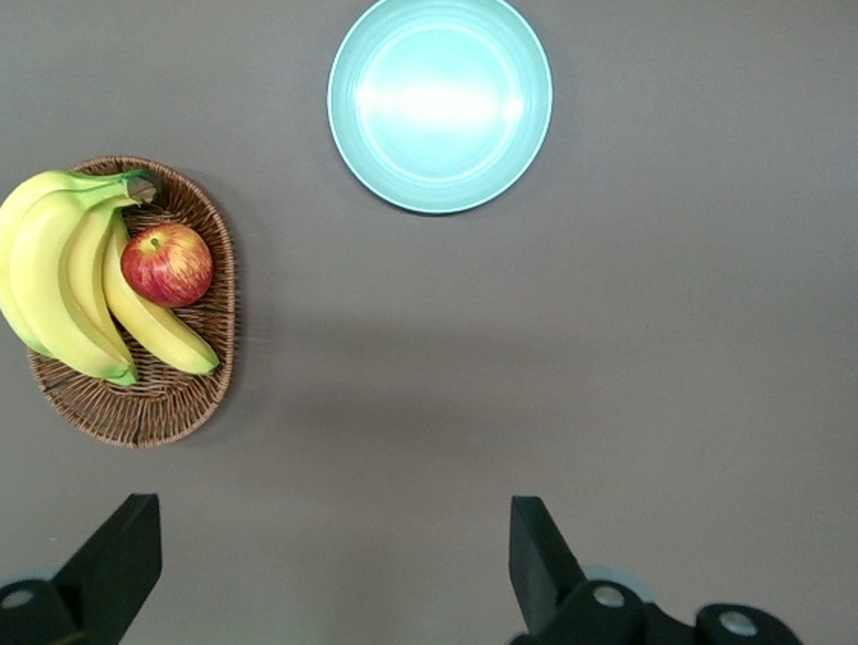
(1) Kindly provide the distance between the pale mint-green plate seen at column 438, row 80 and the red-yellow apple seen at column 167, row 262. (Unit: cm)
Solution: roughly 29cm
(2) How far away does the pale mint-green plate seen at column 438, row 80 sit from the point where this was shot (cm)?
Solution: roughly 54cm
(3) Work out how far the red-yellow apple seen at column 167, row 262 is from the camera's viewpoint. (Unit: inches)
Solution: roughly 20in
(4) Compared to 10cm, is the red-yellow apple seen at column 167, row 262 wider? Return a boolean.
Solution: false
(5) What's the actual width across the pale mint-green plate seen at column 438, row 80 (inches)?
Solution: roughly 8in
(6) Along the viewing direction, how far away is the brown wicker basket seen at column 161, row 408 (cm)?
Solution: roughly 59cm
